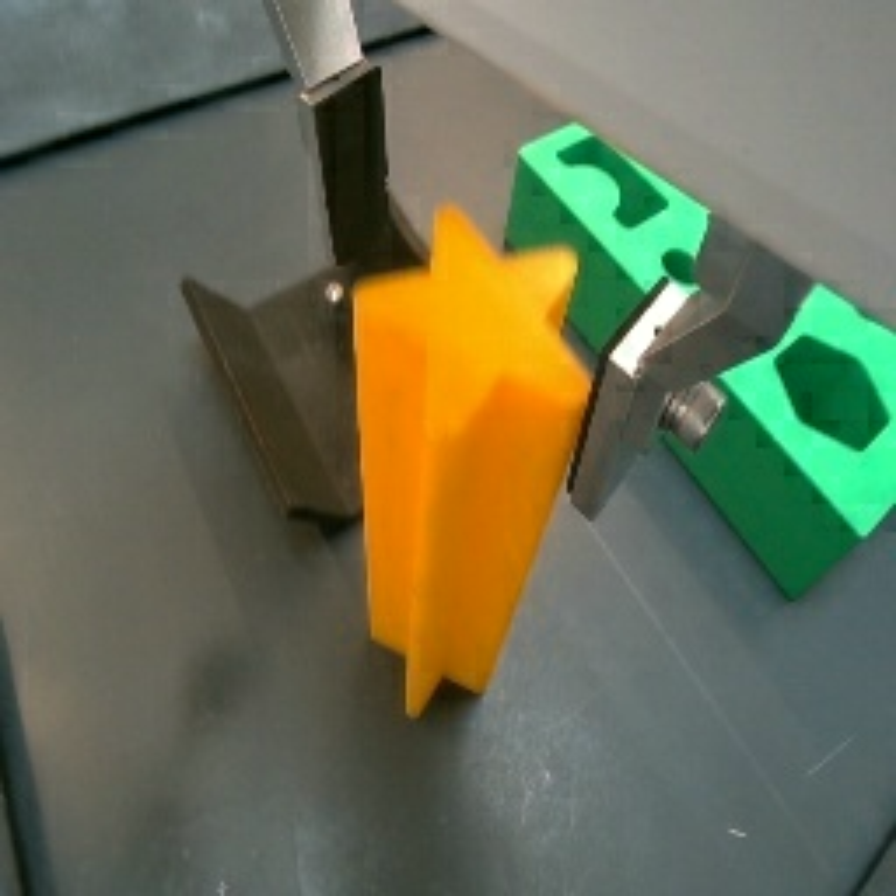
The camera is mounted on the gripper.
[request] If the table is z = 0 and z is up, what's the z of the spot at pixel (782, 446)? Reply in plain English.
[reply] Its height is 1.9 inches.
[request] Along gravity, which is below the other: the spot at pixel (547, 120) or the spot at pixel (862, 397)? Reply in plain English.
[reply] The spot at pixel (547, 120) is lower.
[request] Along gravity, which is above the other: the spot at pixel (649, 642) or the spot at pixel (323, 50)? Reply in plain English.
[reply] The spot at pixel (323, 50) is higher.
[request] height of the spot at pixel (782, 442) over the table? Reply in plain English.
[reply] It's 1.9 inches up.
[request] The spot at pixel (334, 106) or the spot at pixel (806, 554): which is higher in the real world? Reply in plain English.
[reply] It's the spot at pixel (334, 106).
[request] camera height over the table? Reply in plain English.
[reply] It's 9.1 inches up.
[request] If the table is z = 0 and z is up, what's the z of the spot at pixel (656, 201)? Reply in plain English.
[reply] Its height is 1.7 inches.
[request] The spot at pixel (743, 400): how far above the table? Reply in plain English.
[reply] Its height is 1.9 inches.
